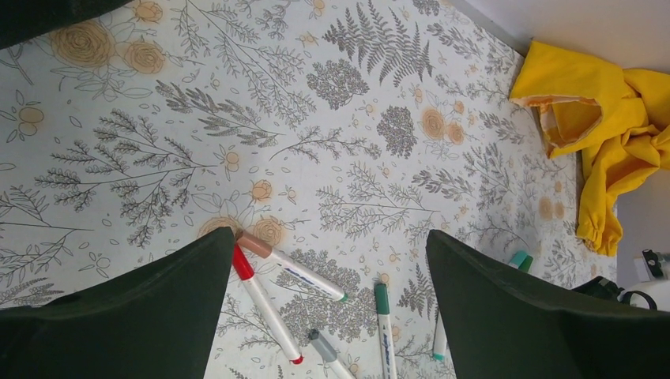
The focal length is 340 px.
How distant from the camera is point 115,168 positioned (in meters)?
0.26

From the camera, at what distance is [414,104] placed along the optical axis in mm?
414

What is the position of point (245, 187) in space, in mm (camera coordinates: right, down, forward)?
(-82, -5, 303)

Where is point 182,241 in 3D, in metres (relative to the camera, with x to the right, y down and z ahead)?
(-0.125, 0.039, 0.274)

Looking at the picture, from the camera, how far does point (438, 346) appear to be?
0.39 m

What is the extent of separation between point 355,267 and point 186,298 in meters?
0.26

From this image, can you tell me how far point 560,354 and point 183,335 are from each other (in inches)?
3.75

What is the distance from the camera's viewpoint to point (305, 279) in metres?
0.32

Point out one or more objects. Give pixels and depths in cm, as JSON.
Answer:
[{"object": "red cap", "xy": [242, 263], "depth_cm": 28.8}, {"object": "green cap", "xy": [382, 298], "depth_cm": 35.6}, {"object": "tan cap", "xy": [254, 245], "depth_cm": 29.5}, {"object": "crumpled yellow cloth", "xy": [600, 118], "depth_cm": 45.5}]

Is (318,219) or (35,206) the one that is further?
(318,219)

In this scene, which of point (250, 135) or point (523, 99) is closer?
point (250, 135)

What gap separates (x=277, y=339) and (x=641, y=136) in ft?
2.17

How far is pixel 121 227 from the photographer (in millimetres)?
254

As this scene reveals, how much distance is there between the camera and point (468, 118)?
463 millimetres

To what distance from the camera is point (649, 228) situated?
0.65m

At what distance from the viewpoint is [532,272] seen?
50.5cm

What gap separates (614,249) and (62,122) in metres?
0.75

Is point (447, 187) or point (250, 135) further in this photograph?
point (447, 187)
